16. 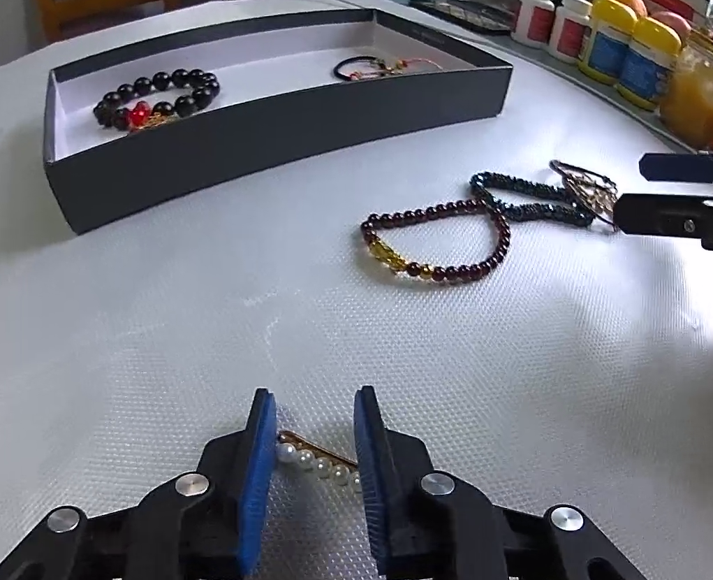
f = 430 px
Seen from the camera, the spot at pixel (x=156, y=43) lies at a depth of 263 mm.
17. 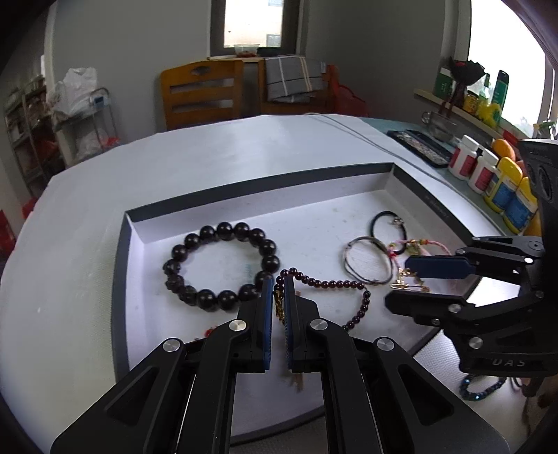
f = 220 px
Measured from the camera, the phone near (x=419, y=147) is 386 mm away.
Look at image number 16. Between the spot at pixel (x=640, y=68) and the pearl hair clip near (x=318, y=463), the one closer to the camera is the pearl hair clip near (x=318, y=463).
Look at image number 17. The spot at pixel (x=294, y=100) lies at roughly 936 mm from the camera.
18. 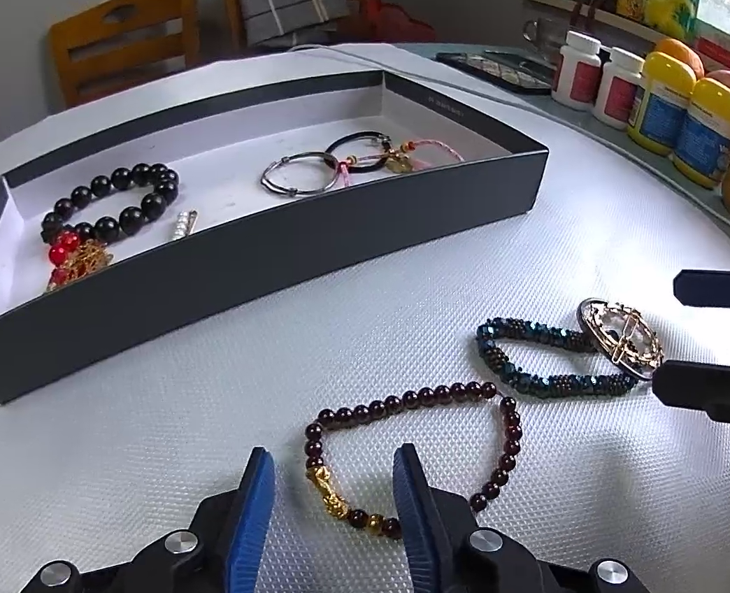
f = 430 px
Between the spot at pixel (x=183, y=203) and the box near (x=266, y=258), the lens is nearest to the box near (x=266, y=258).
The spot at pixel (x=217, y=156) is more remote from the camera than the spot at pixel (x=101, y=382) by 130 mm.
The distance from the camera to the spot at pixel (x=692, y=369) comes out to 117 mm.
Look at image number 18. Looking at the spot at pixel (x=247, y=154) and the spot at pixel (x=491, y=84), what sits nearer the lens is the spot at pixel (x=247, y=154).
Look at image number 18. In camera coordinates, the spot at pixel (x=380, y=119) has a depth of 329 mm.
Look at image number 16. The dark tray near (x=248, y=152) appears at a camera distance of 199 mm.
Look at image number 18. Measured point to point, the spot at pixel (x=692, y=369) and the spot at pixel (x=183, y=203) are 256 mm apart.
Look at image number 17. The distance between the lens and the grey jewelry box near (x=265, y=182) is 184 mm.
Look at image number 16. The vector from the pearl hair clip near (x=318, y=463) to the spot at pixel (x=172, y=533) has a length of 63 mm.
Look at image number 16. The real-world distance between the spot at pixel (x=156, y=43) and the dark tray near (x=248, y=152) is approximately 168 mm.
